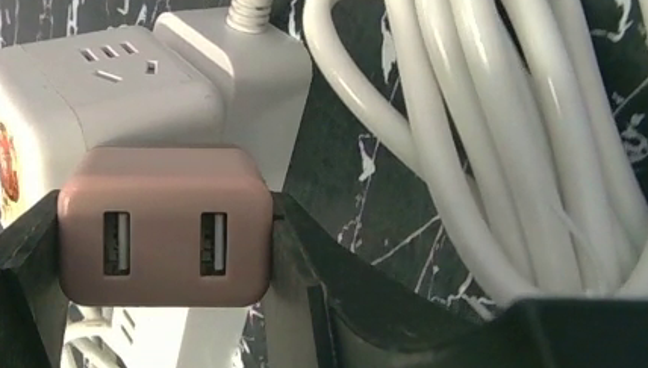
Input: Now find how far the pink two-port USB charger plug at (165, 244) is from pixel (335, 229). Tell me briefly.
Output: Approximately 3.9 inches.
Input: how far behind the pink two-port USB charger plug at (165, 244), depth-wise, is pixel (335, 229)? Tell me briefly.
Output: It's 3.7 inches farther away.
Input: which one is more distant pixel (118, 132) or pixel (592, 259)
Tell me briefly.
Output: Pixel (118, 132) is farther.
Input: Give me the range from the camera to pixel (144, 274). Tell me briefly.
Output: The camera is 4.7 inches from pixel (144, 274).
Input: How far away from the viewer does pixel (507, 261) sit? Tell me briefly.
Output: It's roughly 4.9 inches from the lens.
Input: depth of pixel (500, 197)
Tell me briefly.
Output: 4.9 inches from the camera.
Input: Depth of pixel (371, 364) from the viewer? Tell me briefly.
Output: Pixel (371, 364) sits about 2.3 inches away.
